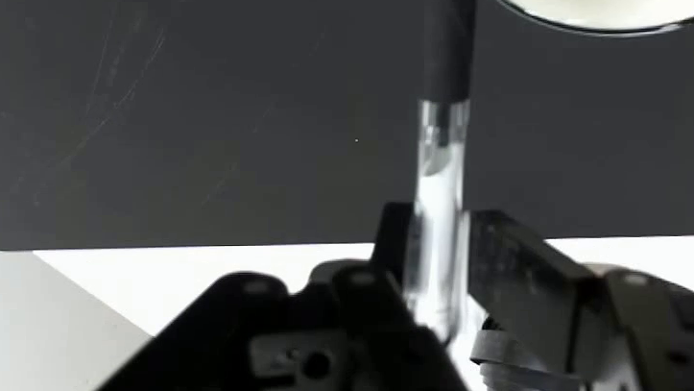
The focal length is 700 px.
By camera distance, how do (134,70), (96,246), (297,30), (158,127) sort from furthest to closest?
(96,246) > (158,127) > (134,70) > (297,30)

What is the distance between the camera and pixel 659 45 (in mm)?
343

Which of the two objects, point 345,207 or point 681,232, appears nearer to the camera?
point 681,232

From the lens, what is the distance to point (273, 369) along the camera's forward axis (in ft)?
0.342

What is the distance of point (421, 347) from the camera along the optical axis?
0.101 m

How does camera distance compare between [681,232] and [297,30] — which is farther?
[681,232]

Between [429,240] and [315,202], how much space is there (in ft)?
1.293

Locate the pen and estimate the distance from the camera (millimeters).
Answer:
(450, 15), 144 millimeters

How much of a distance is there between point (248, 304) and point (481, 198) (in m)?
0.392

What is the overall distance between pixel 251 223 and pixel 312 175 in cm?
11.6

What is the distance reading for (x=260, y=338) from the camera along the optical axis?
10.9 centimetres

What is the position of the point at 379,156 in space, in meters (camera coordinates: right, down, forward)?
(0.022, -0.027, 0.481)

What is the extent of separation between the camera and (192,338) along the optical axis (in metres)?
0.107

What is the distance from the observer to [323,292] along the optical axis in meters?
0.121

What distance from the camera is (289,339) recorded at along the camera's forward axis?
110mm

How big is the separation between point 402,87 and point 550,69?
85mm

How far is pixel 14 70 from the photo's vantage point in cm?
48.6

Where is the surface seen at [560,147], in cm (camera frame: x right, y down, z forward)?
(12.7, -2.9, 42.7)
